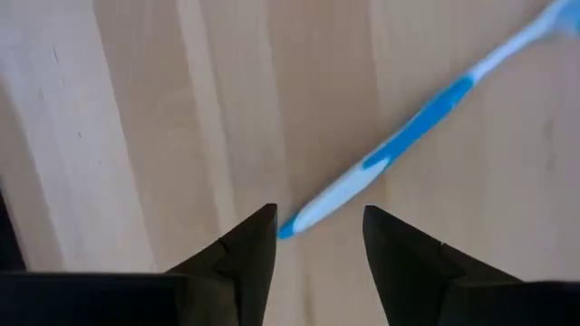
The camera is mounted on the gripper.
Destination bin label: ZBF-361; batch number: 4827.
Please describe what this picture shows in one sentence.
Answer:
The picture shows a blue-and-white toothbrush lying diagonally on a light wooden surface, with the two black fingers of a gripper at the lower edge.
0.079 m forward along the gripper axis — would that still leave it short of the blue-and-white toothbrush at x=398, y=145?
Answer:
No
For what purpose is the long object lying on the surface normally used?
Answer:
It is normally used for cleaning teeth.
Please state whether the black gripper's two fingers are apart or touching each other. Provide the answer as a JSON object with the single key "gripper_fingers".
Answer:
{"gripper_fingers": "apart"}
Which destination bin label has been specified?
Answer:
The specified destination bin label is ZBF-361.
